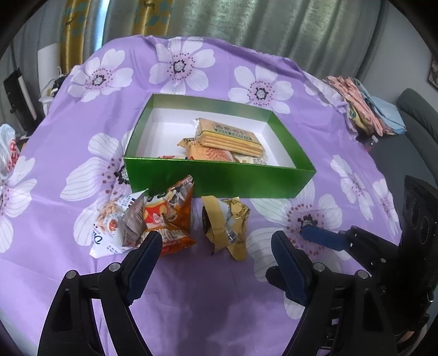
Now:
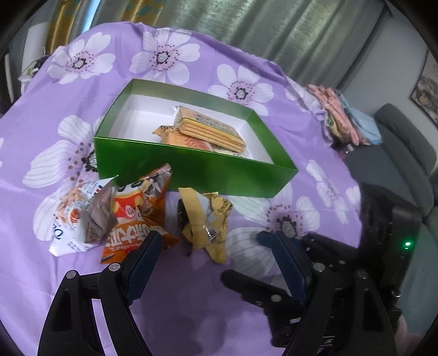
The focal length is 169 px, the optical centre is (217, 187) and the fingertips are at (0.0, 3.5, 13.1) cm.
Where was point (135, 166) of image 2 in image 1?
[164, 178]
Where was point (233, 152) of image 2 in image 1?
[253, 157]
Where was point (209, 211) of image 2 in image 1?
[228, 216]
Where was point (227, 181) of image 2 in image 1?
[249, 185]
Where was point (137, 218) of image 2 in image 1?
[161, 224]
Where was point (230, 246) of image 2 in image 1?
[251, 245]
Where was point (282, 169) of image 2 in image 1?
[300, 171]
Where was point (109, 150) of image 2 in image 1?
[138, 167]
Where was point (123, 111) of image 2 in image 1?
[148, 125]
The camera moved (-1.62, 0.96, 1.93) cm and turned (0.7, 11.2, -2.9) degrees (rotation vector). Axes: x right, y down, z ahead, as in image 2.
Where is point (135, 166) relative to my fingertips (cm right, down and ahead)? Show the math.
Match in image 1: (164, 178)
Lens distortion: too large to triangulate
Estimated depth ≈ 15.9 cm
Right of the camera ≈ -8.4 cm
Down from the camera ≈ -2.1 cm
Offset = (right, down, depth) − fingertips = (-8.4, -2.1, 15.9) − (0.0, 3.5, 13.1) = (-8.4, -5.6, 2.8) cm
Is that point where the fingertips would close? no
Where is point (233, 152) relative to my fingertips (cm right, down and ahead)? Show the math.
Match in image 1: (253, 157)
Lens distortion: small
With the camera's turn undone = (253, 157) rotated by (-0.7, -11.2, 2.9) degrees = (221, 161)
Disparity in x = 221 − 233 = -12 px
Pixels from centre = 221 − 217 = 4 px
Depth = (focal length × move right − pixels from centre × move ahead) / disparity = (169 × (-1.62) − 4 × 1.93) / (-12) = (-273.78 − 7.72) / (-12) = -281.5 / (-12) = 23.5 cm
Right of the camera = (x − centre x) × depth / focal length = (233 − 217) × 23.5 / 169 = 2.2 cm
Down from the camera = (y − centre y) × depth / focal length = (152 − 187) × 23.5 / 169 = -4.9 cm
Offset = (right, down, depth) − fingertips = (2.2, -4.9, 23.5) − (0.0, 3.5, 13.1) = (2.2, -8.4, 10.4) cm
Is that point where the fingertips would close? no
